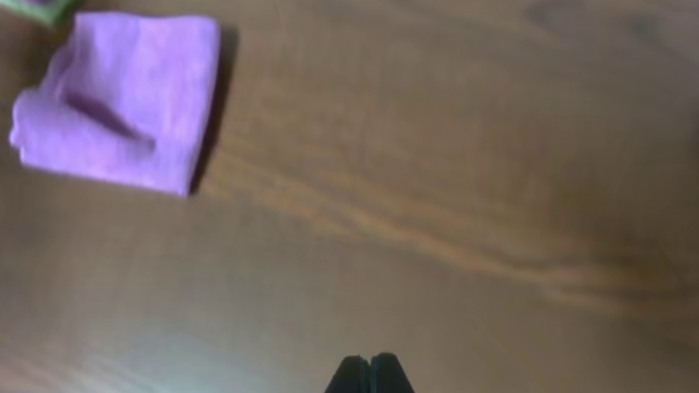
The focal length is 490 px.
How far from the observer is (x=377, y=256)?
381 mm

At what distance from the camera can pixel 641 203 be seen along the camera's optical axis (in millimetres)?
383

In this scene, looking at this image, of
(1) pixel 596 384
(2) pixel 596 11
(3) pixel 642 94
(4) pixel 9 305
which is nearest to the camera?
(1) pixel 596 384

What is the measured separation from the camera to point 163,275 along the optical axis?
38.6 cm

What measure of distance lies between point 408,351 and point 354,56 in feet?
0.875

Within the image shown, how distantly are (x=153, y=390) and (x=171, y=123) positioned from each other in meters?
0.211

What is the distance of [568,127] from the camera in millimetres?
412

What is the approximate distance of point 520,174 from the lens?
0.399m

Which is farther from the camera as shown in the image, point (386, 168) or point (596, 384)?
point (386, 168)

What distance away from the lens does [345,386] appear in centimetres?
8.0

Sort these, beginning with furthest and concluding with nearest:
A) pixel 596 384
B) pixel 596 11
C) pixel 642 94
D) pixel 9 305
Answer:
1. pixel 596 11
2. pixel 642 94
3. pixel 9 305
4. pixel 596 384

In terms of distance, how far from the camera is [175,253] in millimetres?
392

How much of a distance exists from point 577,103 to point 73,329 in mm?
454

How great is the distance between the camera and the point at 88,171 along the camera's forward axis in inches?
15.96

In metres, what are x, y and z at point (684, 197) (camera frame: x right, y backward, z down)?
(0.273, -0.382, 0.001)

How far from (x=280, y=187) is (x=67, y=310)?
191 millimetres

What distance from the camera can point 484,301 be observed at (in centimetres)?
36.3

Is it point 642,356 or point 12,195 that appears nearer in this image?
point 642,356

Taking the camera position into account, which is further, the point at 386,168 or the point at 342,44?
the point at 342,44

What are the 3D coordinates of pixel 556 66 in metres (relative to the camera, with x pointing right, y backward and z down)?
(0.187, -0.435, -0.117)

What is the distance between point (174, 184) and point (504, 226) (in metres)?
0.268

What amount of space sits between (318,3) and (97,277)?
12.46 inches

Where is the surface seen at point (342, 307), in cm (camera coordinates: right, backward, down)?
(-0.5, -36.8, 8.4)
